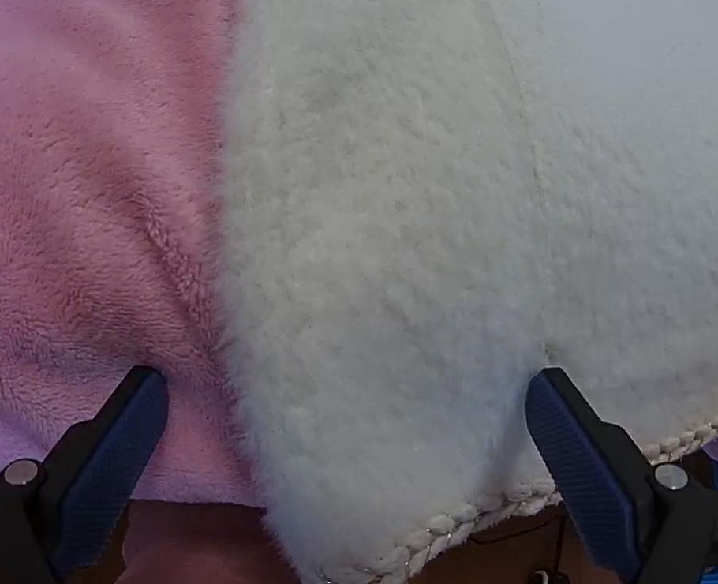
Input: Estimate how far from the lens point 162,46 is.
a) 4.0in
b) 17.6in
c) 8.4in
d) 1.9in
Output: a
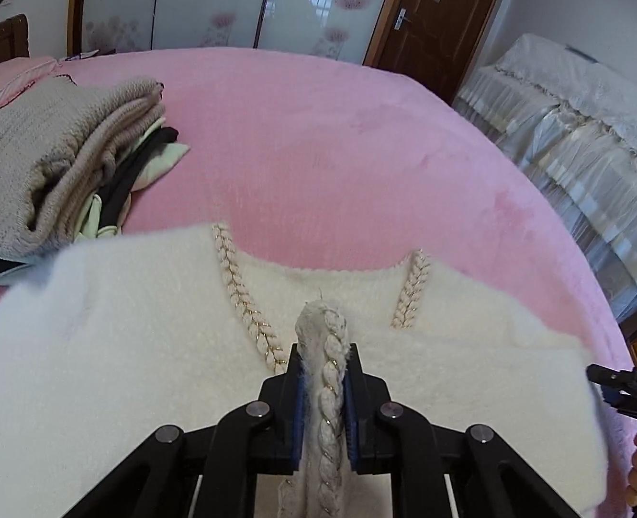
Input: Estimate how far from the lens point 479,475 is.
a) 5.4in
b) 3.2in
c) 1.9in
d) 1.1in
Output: c
